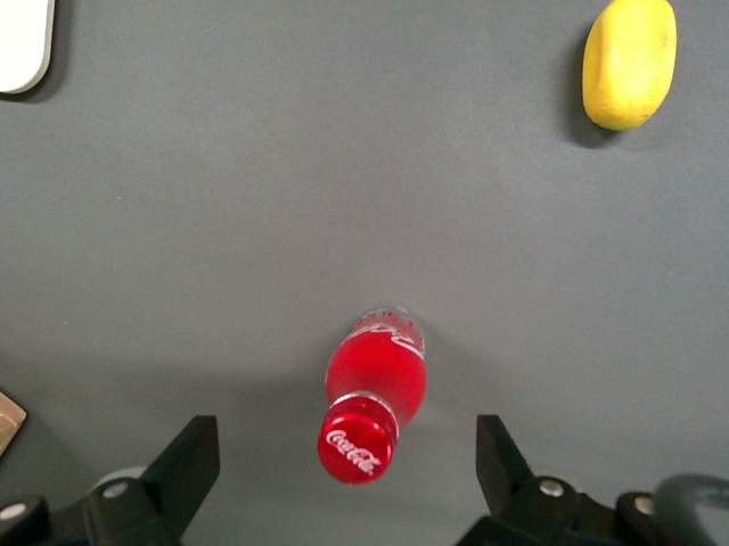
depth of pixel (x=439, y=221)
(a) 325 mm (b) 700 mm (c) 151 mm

(a) 325 mm

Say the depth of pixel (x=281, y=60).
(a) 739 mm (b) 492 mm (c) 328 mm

(c) 328 mm

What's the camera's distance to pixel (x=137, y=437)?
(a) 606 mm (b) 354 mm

(b) 354 mm

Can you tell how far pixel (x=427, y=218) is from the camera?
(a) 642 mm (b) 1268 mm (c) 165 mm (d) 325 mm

(d) 325 mm

